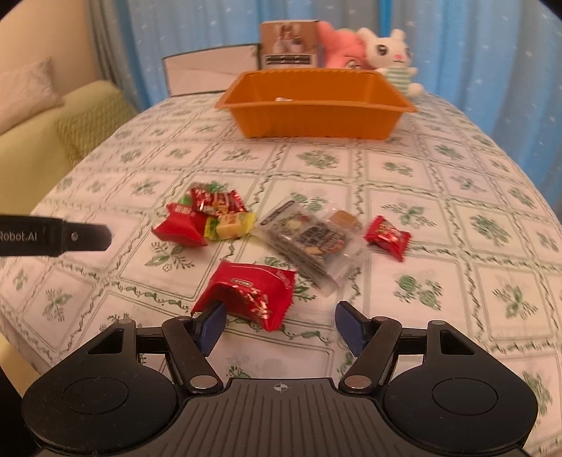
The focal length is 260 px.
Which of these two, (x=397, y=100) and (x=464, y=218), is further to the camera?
(x=397, y=100)

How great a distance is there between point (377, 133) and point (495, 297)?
0.271 metres

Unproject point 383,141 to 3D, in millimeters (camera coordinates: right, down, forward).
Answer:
(151, -149, 345)

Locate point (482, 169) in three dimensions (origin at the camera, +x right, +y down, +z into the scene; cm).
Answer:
(30.4, -11.0, 29.6)

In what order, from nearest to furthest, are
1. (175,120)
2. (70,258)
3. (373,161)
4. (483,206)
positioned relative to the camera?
(70,258) < (483,206) < (373,161) < (175,120)

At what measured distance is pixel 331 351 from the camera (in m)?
0.150

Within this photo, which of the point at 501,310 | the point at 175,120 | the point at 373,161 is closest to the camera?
the point at 501,310

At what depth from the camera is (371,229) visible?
206 mm

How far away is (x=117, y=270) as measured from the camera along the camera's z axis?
204 millimetres

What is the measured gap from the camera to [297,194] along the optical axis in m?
0.261

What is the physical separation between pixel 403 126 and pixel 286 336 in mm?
405

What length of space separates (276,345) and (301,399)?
10.8cm

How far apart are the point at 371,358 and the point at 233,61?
67.9 centimetres

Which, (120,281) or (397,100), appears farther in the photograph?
(397,100)

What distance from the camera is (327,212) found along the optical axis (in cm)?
23.9

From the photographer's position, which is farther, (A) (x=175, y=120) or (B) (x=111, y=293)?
(A) (x=175, y=120)

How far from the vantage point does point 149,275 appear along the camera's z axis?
7.85 inches

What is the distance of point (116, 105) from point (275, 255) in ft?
4.409

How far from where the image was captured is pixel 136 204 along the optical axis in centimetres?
27.1

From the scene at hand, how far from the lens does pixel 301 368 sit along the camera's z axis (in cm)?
14.3

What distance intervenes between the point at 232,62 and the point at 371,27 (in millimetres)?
431

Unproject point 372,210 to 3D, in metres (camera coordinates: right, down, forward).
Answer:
(0.088, -0.031, 0.239)

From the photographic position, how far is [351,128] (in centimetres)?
33.3
